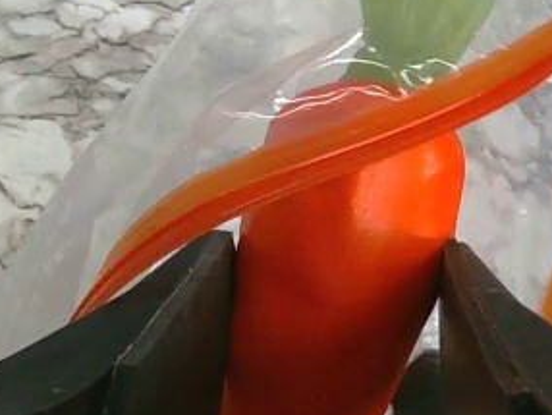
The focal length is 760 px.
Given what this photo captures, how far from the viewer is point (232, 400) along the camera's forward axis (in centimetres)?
14.3

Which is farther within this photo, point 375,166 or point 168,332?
point 375,166

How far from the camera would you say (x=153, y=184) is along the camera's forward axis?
15.43 inches

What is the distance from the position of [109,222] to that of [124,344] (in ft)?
0.941

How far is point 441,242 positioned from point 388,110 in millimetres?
26

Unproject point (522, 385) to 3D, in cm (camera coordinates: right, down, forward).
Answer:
(2.6, 1.9, 7.8)

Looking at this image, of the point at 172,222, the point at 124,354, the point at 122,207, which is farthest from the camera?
the point at 122,207

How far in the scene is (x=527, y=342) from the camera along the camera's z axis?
0.091 m

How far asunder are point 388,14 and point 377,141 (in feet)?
0.104

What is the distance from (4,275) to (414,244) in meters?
0.255

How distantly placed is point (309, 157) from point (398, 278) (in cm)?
2.7

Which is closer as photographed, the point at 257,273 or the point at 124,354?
the point at 124,354

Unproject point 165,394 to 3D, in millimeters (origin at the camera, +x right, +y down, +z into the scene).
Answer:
(-14, 24, 101)

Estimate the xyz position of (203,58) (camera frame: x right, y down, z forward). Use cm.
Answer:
(-3.9, -8.1, 41.5)

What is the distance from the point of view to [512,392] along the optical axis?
7.5 cm

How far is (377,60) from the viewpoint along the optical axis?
0.479 ft

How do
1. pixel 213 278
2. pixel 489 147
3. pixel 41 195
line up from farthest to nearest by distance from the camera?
pixel 489 147, pixel 41 195, pixel 213 278

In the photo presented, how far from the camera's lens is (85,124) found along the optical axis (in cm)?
37.1

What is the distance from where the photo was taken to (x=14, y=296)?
13.65 inches

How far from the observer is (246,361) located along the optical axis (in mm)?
141

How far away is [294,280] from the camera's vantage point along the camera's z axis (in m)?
0.134

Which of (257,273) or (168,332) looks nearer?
(168,332)

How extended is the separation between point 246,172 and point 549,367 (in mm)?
72
